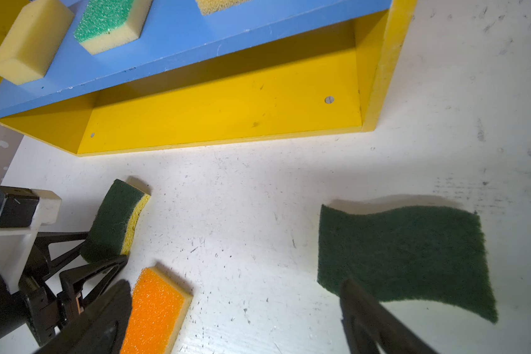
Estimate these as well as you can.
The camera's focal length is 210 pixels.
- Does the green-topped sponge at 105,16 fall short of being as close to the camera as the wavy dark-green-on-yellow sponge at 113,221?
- No.
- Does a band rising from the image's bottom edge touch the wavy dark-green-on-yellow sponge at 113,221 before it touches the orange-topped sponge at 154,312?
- No.
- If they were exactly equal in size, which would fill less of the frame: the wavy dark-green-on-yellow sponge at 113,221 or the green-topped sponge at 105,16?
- The wavy dark-green-on-yellow sponge.
